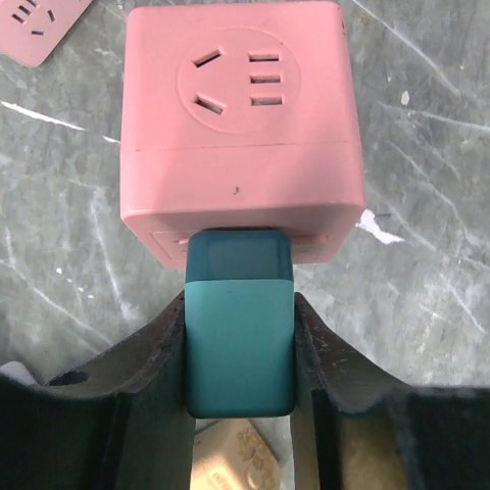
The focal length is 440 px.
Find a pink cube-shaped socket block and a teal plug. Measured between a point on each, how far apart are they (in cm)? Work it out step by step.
Pink cube-shaped socket block: at (242, 142), depth ≈ 10.4 cm
Teal plug: at (240, 291), depth ≈ 10.8 cm
Offset across the image ≈ 3.6 cm
Depth offset = 10.8 − 10.4 = 0.4 cm
Total distance = √(offset across the image² + depth offset²) = √(3.6² + 0.4²) = 3.6 cm
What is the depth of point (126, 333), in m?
0.317
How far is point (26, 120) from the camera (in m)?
0.305
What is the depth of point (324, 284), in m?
0.296
